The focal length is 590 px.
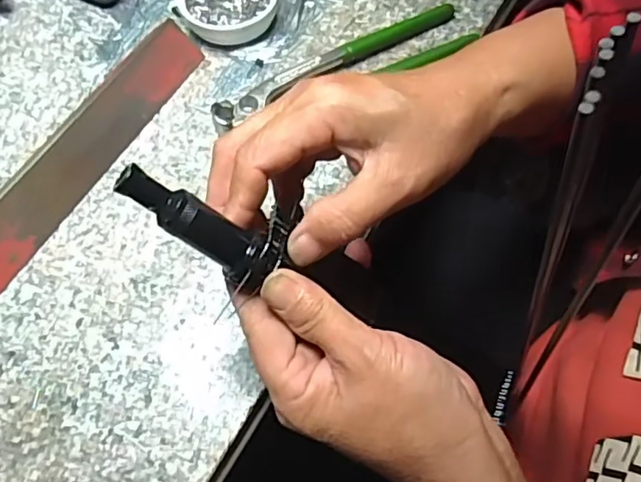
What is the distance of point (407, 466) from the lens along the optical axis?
233 millimetres

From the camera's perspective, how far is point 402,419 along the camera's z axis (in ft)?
0.75

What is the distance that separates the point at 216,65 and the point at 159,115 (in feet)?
0.19

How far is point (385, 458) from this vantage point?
0.23 m

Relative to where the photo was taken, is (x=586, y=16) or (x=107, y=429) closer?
(x=586, y=16)

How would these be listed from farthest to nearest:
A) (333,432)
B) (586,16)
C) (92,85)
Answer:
1. (92,85)
2. (586,16)
3. (333,432)

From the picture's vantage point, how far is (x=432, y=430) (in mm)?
232

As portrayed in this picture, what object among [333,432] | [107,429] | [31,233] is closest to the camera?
[333,432]

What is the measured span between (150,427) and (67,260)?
11.6 centimetres

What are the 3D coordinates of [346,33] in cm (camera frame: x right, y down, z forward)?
(2.0, -15.6, 44.1)

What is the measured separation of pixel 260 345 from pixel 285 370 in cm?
1.5

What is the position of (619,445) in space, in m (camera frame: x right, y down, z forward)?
(0.132, 0.090, 0.261)

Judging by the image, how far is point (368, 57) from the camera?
42.8 centimetres

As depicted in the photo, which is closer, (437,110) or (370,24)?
(437,110)

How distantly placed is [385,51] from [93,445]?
12.60 inches

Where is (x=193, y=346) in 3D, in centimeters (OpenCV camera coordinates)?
(-7.1, 5.8, 33.4)

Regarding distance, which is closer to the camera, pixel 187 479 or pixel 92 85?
pixel 187 479

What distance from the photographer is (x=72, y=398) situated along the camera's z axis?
1.057 feet

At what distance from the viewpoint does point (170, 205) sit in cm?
23.3

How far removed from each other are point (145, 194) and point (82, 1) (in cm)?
30.7

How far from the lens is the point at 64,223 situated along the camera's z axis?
14.57 inches

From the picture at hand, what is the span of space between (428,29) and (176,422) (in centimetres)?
32.5

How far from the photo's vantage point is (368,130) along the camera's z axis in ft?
0.79
